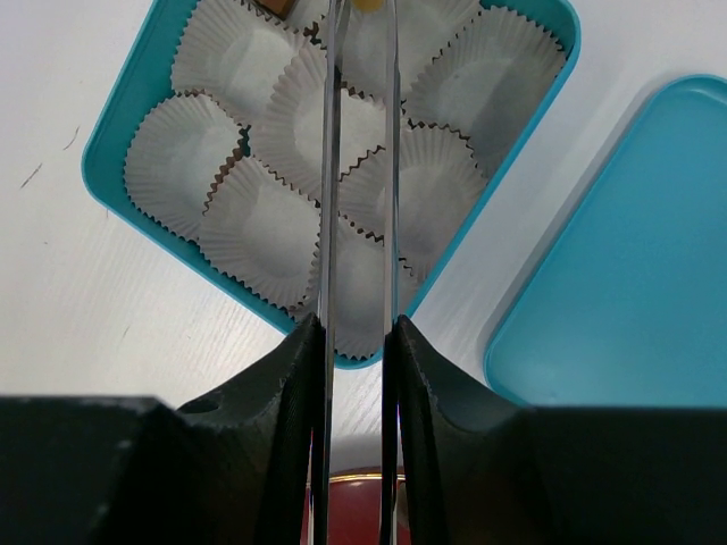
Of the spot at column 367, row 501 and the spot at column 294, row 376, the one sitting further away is the spot at column 367, row 501.
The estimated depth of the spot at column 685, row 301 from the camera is 22 centimetres.
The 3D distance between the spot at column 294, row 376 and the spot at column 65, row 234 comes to 28 centimetres.
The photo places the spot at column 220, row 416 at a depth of 7 centimetres.
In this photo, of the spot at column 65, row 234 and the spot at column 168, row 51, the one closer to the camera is the spot at column 168, row 51.
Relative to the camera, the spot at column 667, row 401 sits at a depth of 23 centimetres.
